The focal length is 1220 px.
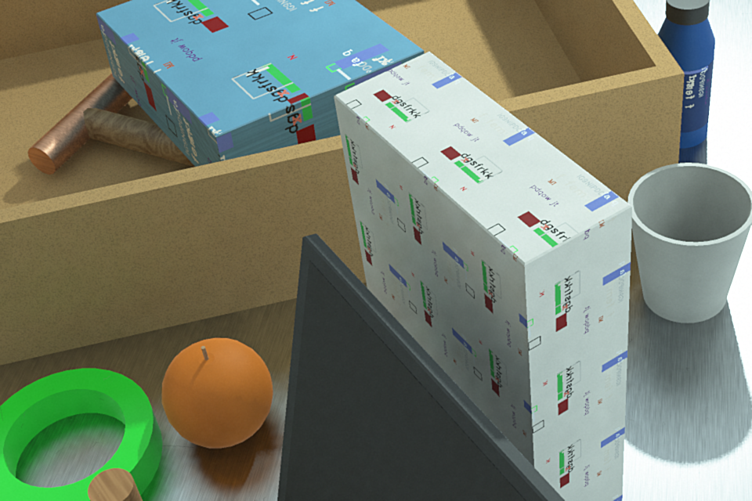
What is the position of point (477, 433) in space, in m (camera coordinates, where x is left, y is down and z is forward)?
(-0.042, 0.075, 0.503)

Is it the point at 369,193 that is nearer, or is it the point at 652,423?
the point at 369,193

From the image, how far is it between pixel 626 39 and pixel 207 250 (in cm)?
32.2

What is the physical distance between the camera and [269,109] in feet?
2.785

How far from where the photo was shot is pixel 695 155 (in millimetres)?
908

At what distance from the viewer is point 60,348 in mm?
836

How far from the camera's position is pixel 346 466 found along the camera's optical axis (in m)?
0.617

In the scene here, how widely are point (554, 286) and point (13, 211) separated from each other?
1.247 feet

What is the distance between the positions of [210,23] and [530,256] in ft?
1.642

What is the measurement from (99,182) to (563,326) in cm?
51.4

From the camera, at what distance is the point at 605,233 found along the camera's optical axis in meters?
0.539

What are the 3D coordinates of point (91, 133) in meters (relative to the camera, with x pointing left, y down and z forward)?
(0.229, -0.094, 0.983)

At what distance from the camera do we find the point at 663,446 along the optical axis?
72.1cm

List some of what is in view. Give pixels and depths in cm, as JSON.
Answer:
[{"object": "cup", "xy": [689, 216], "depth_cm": 80.0}, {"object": "bottle", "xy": [694, 60], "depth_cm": 86.2}]

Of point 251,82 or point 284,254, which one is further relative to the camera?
point 251,82

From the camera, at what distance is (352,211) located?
80.6cm

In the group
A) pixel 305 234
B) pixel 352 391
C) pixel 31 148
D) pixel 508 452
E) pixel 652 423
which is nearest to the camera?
pixel 508 452

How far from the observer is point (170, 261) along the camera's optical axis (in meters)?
0.804
